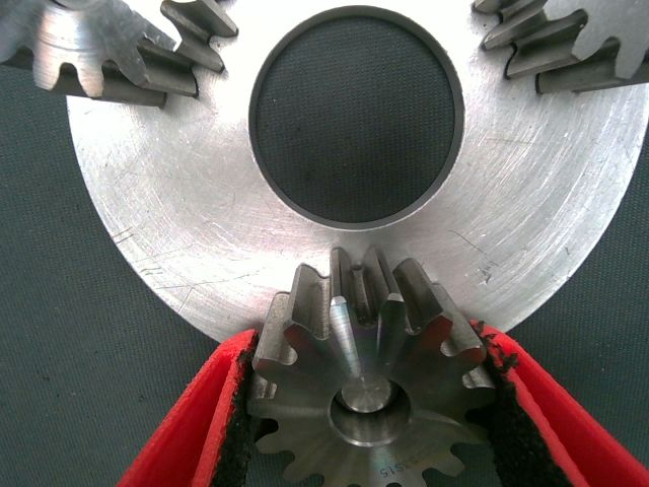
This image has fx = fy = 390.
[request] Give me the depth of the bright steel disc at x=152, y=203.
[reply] Approximately 9.7 centimeters.
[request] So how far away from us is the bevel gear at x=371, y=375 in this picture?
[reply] Approximately 7.4 centimeters.
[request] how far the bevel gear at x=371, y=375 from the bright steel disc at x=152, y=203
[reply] Approximately 6.7 centimeters.
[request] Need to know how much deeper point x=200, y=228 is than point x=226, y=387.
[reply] Approximately 2.6 centimeters.
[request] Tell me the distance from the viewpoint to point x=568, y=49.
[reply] Approximately 6.6 centimeters.
